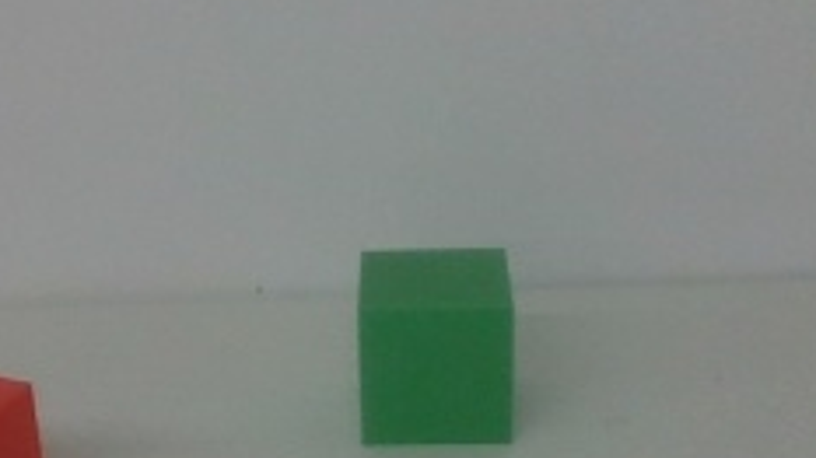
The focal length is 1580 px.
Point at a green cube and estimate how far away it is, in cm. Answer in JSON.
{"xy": [432, 295], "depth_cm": 52.0}
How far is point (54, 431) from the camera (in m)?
0.57
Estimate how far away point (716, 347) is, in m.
0.60
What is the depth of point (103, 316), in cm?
66.1
